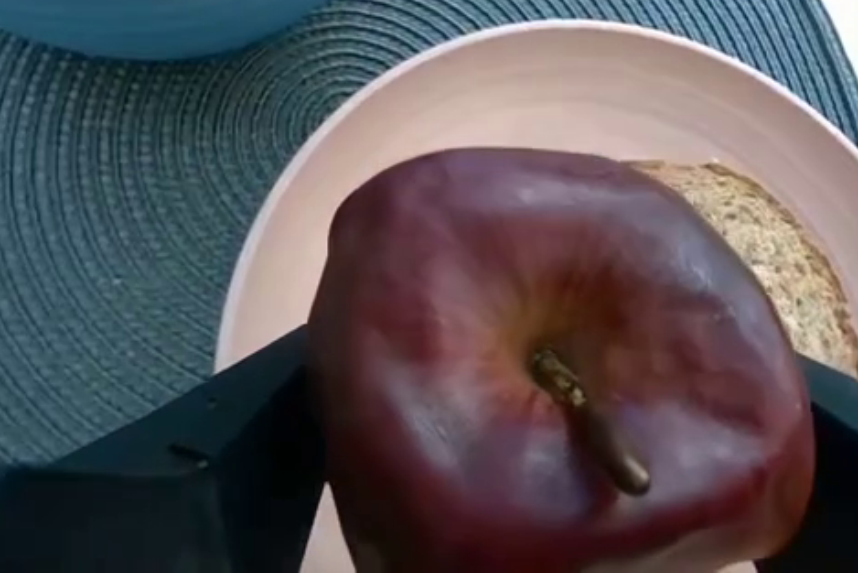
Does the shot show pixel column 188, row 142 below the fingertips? no
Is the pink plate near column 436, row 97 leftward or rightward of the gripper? left
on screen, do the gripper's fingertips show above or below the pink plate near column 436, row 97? below
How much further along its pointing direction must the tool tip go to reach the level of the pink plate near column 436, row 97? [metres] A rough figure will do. 0.08
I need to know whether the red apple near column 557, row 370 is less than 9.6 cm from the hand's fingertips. yes
